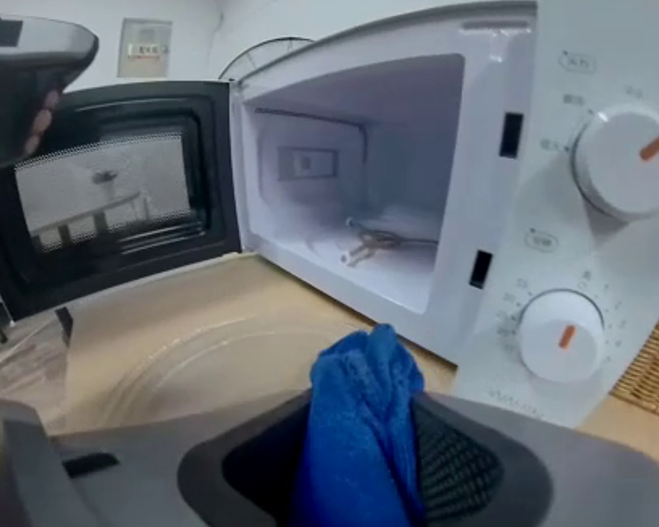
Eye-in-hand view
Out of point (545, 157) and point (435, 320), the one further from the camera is point (435, 320).
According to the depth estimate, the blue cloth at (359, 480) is 0.068 m from the camera.
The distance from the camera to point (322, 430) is 0.083 m.
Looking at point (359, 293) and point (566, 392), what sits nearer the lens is point (566, 392).
